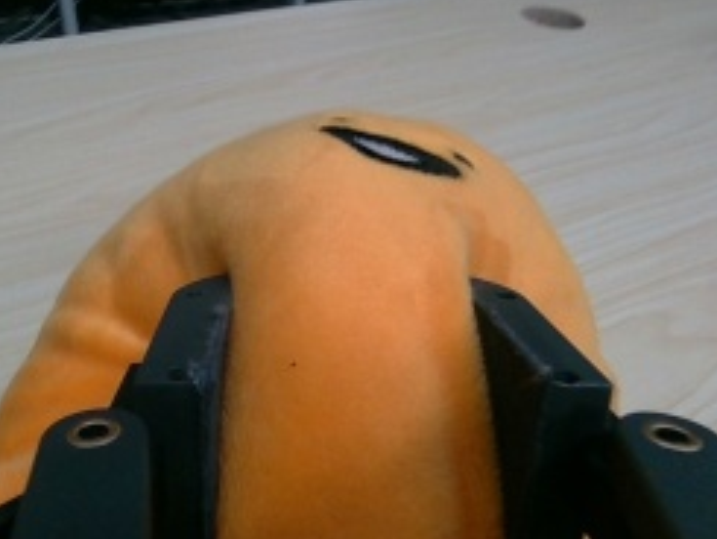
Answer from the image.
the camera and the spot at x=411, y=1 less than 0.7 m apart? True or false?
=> True
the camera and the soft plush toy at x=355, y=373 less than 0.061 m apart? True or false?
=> False
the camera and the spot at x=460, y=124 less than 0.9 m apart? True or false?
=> True
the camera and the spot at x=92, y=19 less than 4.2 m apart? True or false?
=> True
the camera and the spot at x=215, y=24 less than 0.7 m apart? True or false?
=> True
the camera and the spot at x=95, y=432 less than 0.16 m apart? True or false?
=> True
